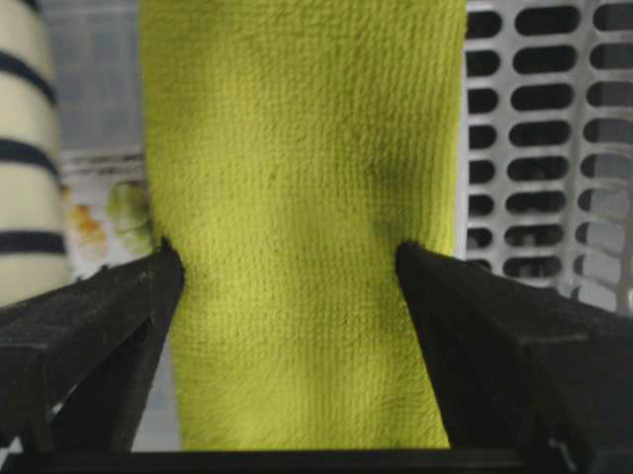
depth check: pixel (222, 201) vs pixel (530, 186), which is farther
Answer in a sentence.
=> Pixel (530, 186), it's more distant.
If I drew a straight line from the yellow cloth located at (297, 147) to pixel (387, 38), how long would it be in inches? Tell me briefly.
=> Around 1.2 in.
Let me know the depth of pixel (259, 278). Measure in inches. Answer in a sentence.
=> The depth is 5.9 in.
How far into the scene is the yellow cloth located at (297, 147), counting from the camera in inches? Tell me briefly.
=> Somewhere near 5.6 in.
